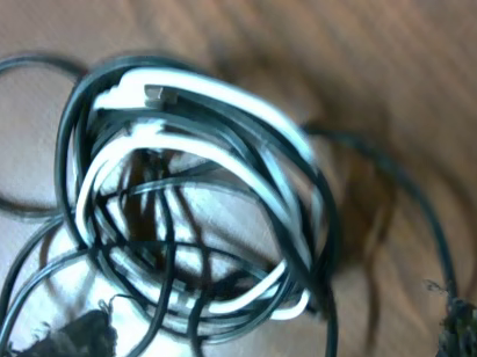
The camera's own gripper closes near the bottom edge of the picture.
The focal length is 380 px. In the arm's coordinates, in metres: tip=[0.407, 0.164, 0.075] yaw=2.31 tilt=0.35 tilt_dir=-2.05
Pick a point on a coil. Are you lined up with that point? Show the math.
Coil: pixel (203, 174)
Where the gripper would land: (284, 285)
Gap right in the picture: about -0.041 m
Gap up in the picture: about 0.041 m
Picture right, in the arm's axes = (cos(yaw), sin(yaw)) = (cos(2.31), sin(2.31)) = (-0.674, 0.739)
Picture up, in the arm's axes = (-sin(yaw), cos(yaw)) = (-0.739, -0.674)
Move = gap right * picture right + gap up * picture up = -0.041 * (-0.674, 0.739) + 0.041 * (-0.739, -0.674) = (-0.003, -0.058) m
Target = tip + move = (0.407, 0.164) + (-0.003, -0.058) = (0.404, 0.106) m
Distance to move = sqrt((-0.003)^2 + (-0.058)^2) = 0.058 m
Lined up (within 0.02 m)? 0.058 >= 0.02, so no
